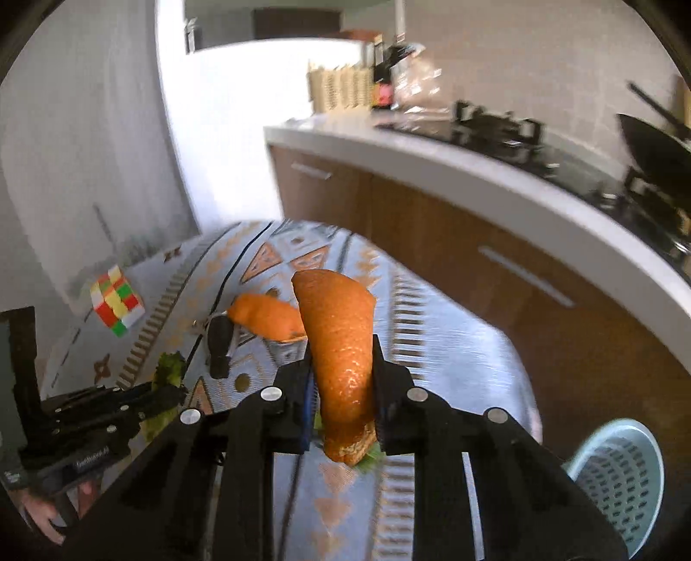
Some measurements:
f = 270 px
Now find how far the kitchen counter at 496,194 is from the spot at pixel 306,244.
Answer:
Close to 9.5 inches.
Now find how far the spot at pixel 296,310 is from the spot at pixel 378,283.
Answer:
Close to 3.6 inches.
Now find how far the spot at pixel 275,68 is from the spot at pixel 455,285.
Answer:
Close to 27.3 inches.
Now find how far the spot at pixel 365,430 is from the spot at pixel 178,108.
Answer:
Close to 27.6 inches.
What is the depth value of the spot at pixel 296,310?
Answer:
It's 9.2 inches away.
